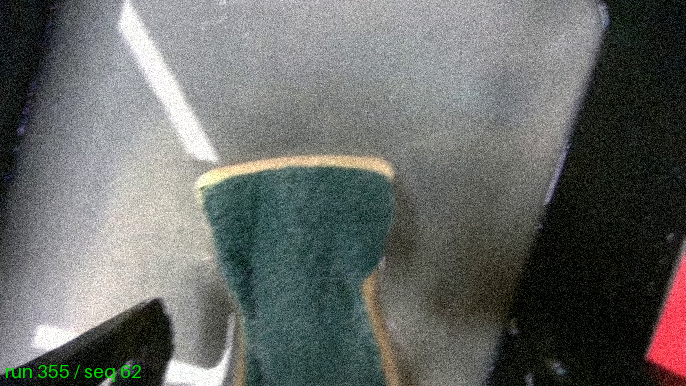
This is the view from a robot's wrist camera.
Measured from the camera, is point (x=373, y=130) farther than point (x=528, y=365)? yep
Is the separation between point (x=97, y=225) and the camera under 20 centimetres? yep
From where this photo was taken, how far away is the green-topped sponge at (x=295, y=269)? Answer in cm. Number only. 9.0
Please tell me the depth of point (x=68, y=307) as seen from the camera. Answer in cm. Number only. 11.3
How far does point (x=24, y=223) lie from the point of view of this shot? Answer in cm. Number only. 11.0
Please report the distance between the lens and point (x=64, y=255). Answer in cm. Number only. 11.2
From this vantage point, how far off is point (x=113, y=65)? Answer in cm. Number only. 10.8
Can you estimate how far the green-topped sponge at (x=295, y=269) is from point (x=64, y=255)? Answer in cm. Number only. 8.1
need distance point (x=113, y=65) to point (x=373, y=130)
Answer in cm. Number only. 8.5
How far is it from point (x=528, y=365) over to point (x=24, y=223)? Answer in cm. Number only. 15.5
